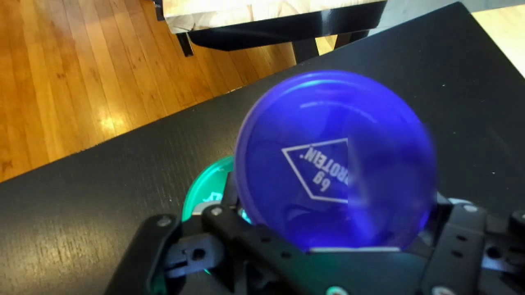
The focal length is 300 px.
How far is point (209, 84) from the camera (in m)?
1.112
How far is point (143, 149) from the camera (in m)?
0.282
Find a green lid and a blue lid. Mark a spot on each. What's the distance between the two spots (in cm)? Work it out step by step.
Green lid: at (206, 189), depth ≈ 20.1 cm
Blue lid: at (334, 163), depth ≈ 14.4 cm
Difference in the image plane ≈ 7.5 cm
Depth difference = 20.1 - 14.4 = 5.7 cm
Total distance = √(difference in the image plane² + depth difference²) = √(7.5² + 5.7²) = 9.4 cm
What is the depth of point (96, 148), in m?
0.284
